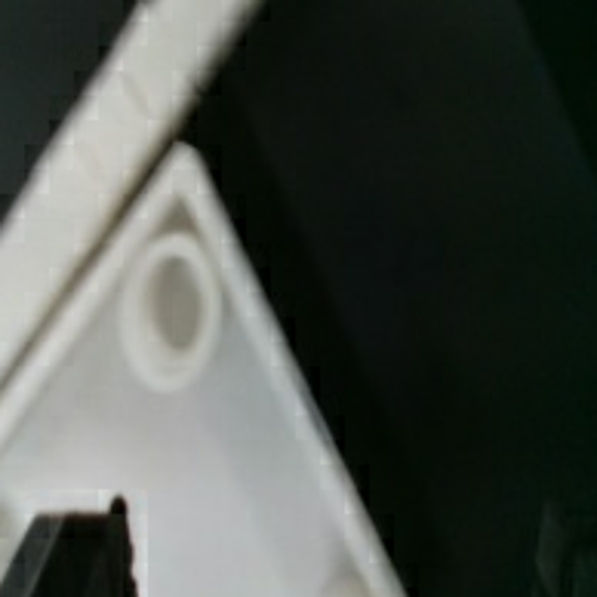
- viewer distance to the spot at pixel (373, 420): 21.9 centimetres
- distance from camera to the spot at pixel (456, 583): 22.8 centimetres
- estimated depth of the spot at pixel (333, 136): 20.8 centimetres
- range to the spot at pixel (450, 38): 20.9 centimetres
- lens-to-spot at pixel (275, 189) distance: 20.7 centimetres
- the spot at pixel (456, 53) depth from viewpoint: 21.0 centimetres
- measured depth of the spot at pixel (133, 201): 18.9 centimetres
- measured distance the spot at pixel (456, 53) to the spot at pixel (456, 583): 13.6 centimetres
